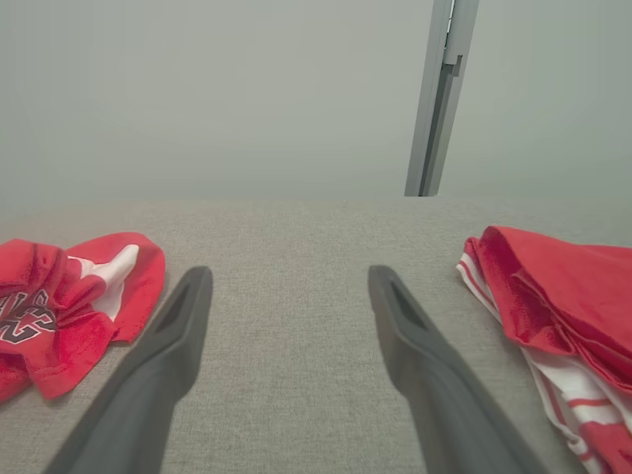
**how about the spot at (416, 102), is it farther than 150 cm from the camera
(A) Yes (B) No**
B

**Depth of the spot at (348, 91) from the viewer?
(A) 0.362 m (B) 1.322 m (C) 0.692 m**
C

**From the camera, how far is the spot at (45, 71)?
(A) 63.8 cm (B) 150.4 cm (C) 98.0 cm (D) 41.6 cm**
A

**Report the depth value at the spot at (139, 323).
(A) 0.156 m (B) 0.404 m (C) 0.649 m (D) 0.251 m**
D

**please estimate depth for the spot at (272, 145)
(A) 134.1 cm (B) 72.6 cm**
B

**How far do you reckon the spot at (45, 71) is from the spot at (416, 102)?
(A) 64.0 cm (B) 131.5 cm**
A

